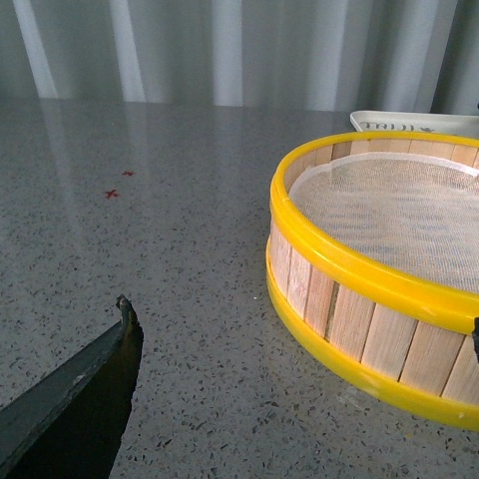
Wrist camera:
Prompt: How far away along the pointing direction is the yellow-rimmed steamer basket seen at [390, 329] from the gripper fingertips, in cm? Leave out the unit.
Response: 4.9

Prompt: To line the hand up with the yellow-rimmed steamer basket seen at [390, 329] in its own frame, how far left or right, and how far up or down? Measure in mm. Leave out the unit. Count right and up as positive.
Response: 42, -44

